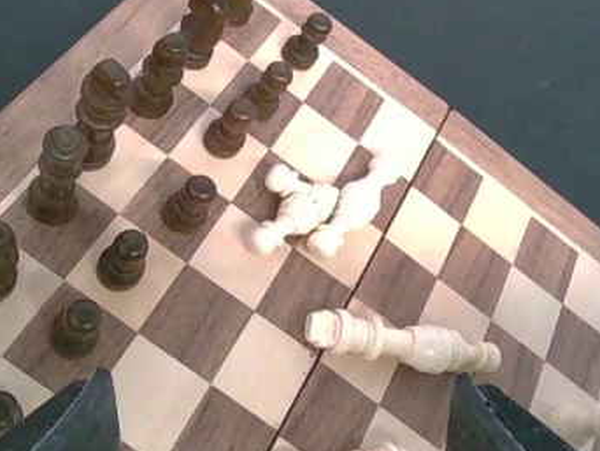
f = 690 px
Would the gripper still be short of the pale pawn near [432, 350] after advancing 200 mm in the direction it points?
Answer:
No.
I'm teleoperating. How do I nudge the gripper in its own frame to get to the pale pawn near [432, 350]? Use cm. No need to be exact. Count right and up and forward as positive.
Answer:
[+5, -9, +13]
